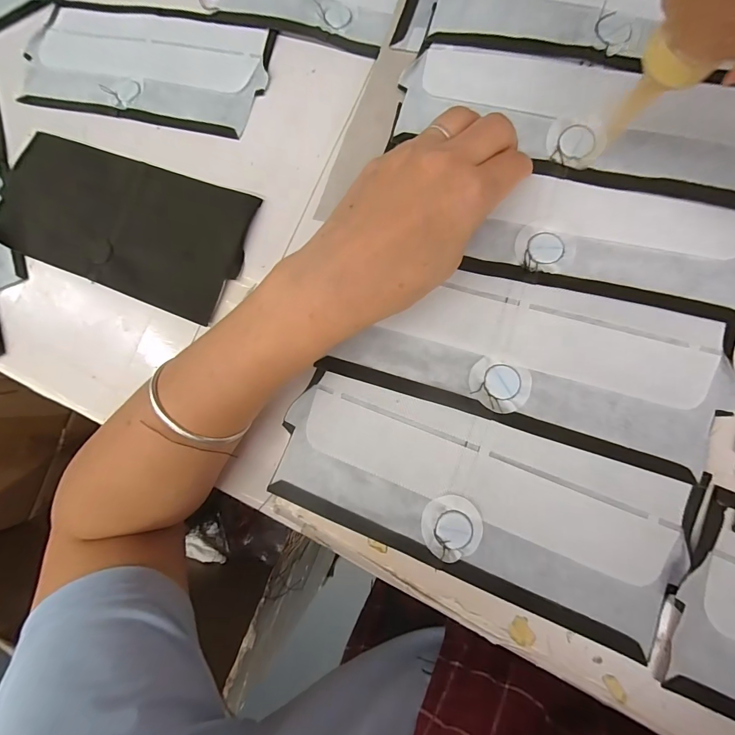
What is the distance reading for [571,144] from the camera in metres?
0.227

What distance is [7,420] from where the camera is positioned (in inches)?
17.92

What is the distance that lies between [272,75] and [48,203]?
0.218 m

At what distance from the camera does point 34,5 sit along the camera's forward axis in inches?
14.12

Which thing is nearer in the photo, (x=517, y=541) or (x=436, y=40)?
(x=517, y=541)

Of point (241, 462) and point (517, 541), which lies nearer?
point (517, 541)

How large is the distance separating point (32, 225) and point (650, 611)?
1.726 ft

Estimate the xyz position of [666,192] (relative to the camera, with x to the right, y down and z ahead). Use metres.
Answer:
(0.182, -0.107, 0.214)

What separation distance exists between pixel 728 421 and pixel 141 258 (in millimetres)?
417

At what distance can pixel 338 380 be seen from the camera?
0.248m

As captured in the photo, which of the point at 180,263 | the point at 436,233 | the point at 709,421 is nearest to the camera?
the point at 436,233

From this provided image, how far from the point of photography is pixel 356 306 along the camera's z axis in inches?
7.37

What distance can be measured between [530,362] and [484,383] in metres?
0.032

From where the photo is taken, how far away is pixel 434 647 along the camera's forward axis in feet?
0.887

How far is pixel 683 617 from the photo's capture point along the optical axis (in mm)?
196

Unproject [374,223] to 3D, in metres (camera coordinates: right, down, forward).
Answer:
(0.004, -0.070, 0.180)

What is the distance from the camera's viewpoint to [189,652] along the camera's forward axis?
0.225 m

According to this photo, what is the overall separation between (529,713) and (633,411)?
0.188 m

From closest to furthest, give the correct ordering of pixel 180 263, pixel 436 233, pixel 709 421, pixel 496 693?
1. pixel 436 233
2. pixel 709 421
3. pixel 496 693
4. pixel 180 263

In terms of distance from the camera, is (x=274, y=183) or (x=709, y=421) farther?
(x=274, y=183)

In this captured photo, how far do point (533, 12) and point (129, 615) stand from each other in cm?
43.5

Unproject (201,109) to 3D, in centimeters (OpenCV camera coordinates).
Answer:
(-13.8, -21.7, 31.7)

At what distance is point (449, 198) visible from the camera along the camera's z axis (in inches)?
6.91
